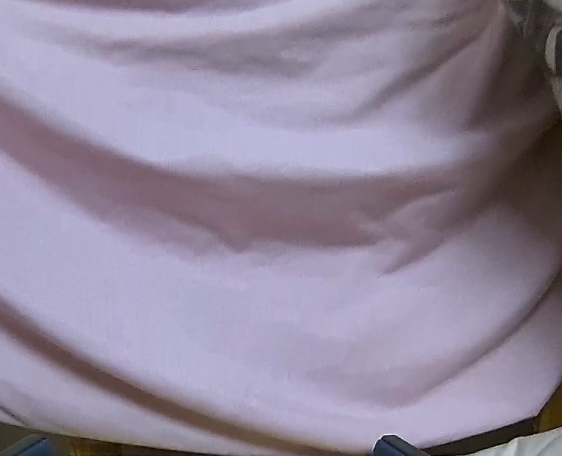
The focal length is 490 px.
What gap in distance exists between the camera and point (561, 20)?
302mm

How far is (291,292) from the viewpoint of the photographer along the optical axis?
0.43 m

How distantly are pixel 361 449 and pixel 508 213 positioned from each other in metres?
0.27

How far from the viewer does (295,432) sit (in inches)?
14.41

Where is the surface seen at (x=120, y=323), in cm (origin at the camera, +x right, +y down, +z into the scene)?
(-12.8, 7.5, 37.4)

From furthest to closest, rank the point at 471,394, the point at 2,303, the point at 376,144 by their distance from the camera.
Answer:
the point at 376,144
the point at 471,394
the point at 2,303

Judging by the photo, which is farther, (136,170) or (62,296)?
(136,170)

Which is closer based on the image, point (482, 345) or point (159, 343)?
point (159, 343)

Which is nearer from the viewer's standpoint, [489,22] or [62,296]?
[62,296]

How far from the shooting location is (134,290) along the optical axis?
399 mm

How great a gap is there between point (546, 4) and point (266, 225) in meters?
0.30

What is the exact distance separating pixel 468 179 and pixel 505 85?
12.4 centimetres

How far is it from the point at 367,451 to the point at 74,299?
0.27 meters

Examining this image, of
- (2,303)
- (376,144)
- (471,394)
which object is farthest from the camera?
(376,144)

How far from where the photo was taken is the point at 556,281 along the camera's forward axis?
43.2 cm

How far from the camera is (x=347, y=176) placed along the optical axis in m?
0.42

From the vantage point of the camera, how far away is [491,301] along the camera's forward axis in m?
0.42

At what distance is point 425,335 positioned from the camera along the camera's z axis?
16.25 inches

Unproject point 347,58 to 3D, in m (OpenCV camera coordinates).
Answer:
(0.068, -0.166, 0.460)

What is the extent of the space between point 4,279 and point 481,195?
435 millimetres

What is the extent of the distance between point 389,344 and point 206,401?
16.2cm

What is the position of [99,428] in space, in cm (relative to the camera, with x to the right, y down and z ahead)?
(-15.3, 16.8, 37.1)

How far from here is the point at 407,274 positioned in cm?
44.7
